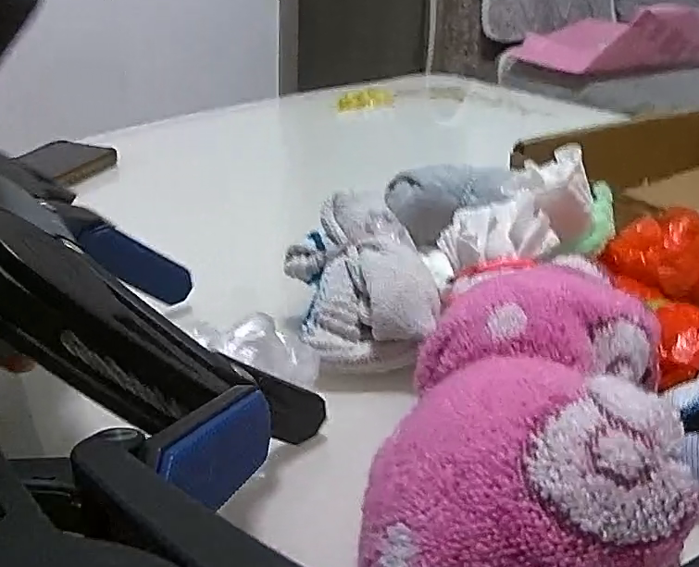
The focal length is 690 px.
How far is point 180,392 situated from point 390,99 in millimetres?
571

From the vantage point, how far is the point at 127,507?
0.079 m

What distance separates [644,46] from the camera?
1.217 metres

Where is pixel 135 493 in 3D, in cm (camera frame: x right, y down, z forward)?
(-2.8, 2.6, 8.2)

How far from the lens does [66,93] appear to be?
4.601ft

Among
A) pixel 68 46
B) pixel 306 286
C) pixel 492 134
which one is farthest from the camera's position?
pixel 68 46

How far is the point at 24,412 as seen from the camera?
0.879 ft

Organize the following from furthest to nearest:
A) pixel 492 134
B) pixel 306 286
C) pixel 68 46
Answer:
pixel 68 46 > pixel 492 134 > pixel 306 286

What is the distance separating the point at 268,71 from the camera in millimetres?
1704

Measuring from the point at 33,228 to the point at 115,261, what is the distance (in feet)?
0.234

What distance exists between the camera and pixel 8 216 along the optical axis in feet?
0.656

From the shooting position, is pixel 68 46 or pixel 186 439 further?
pixel 68 46

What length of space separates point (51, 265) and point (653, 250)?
0.242 metres

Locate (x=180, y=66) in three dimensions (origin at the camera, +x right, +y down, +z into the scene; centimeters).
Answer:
(-41.9, -50.2, 154.6)

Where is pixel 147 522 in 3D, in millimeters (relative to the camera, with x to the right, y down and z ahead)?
(-25, 28, 75)

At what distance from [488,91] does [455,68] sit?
2.754ft

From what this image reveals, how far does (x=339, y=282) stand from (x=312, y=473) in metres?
0.082

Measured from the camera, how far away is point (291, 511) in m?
0.220

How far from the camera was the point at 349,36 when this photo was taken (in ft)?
8.062

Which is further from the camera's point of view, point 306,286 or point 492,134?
point 492,134

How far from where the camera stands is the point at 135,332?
0.202 metres

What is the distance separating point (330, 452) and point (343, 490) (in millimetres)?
20

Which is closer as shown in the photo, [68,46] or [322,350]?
[322,350]
